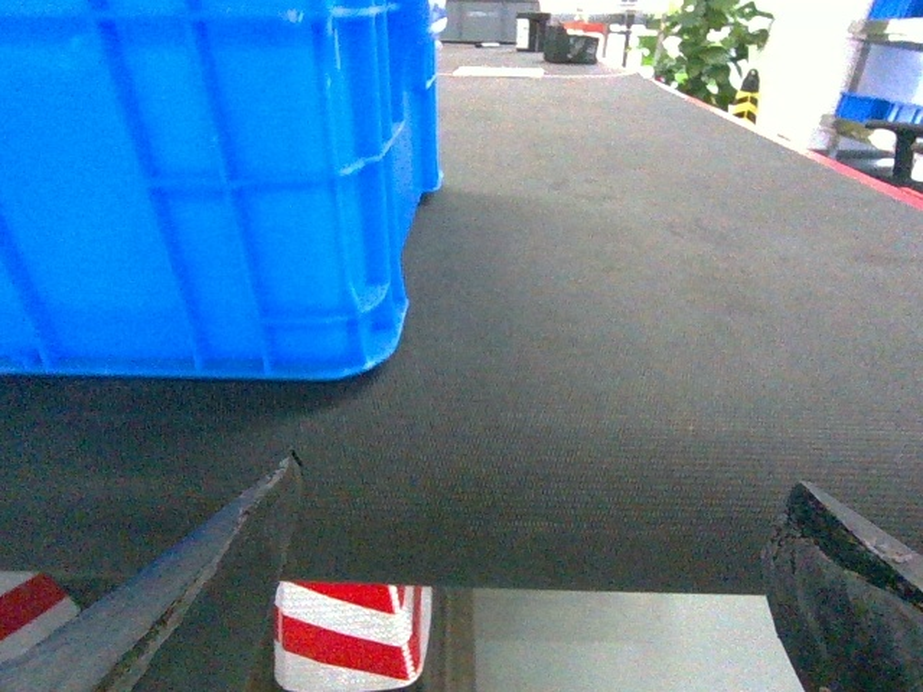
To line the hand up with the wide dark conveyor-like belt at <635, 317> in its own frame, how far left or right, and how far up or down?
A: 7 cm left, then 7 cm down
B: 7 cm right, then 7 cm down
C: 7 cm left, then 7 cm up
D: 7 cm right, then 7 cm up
B
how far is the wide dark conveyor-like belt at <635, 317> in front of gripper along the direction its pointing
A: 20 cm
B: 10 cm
A
